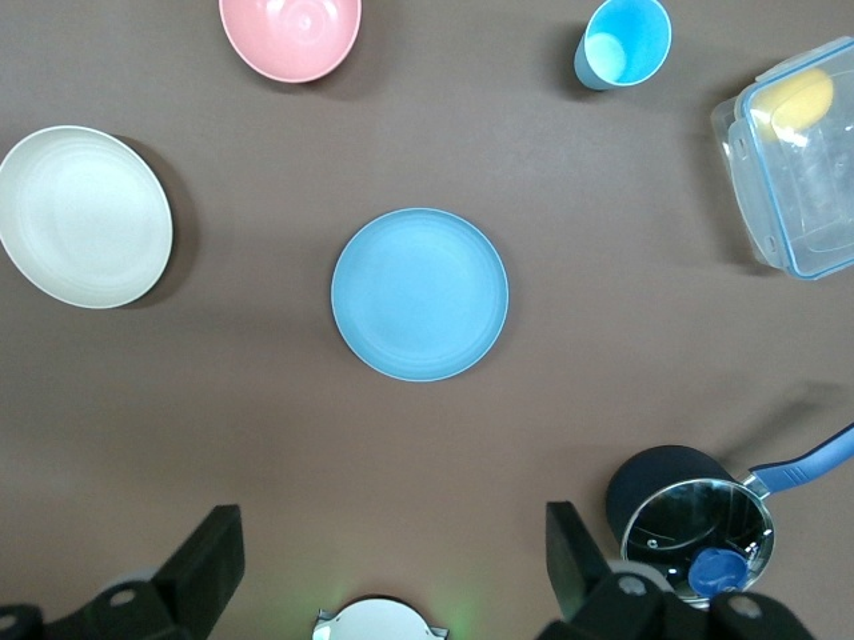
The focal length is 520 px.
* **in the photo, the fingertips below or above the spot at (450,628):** above
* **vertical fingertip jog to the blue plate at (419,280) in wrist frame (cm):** up: 6
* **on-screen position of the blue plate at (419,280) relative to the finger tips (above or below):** above
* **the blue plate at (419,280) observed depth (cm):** 60
